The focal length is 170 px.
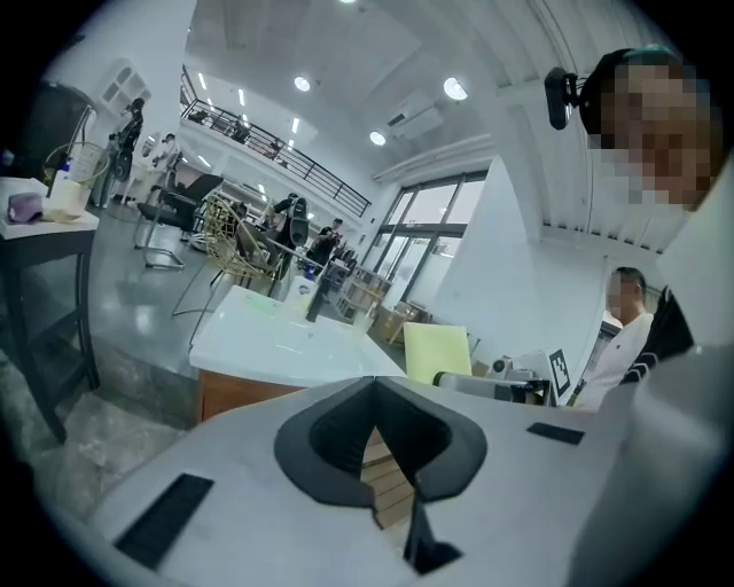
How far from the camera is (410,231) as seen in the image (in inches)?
178.26

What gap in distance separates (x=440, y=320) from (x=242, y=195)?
622.1 centimetres

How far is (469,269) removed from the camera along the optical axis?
2600 millimetres

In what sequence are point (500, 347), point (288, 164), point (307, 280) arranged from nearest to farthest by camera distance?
point (307, 280)
point (500, 347)
point (288, 164)

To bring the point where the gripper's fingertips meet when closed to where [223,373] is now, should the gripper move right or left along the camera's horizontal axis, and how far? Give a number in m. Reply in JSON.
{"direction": "left", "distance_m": 0.267}

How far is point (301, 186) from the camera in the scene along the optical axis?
190.85 inches

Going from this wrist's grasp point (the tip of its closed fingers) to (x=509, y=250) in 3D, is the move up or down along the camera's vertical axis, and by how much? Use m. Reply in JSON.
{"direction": "up", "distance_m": 0.679}

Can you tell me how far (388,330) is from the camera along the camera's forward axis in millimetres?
2599

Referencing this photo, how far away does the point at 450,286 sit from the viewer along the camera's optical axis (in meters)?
2.779

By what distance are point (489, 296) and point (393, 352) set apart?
1.609 meters

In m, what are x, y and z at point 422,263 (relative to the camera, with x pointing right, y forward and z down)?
(1.176, 3.809, -0.656)

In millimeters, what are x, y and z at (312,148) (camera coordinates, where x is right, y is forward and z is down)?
(-1877, 4497, -4646)

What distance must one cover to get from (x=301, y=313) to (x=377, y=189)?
6536 mm

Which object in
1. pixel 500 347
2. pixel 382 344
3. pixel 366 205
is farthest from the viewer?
pixel 366 205

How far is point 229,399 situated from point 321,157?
6.591 metres

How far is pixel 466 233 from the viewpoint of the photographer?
9.394 feet

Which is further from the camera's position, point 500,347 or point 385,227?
point 385,227

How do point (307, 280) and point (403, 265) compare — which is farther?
point (403, 265)

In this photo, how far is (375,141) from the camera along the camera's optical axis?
4.440 metres

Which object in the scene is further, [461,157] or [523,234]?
[461,157]

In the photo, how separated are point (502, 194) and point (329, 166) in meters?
5.143

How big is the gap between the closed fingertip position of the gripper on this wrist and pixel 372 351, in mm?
589

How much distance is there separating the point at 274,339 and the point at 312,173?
6.214m

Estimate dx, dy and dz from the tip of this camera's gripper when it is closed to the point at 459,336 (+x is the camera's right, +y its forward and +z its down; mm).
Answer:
(92, 70, -3)

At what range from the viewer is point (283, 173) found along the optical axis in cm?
447.3

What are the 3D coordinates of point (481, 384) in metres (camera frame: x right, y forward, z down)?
(0.106, 0.139, 0.089)

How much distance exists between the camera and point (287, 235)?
2.460 metres
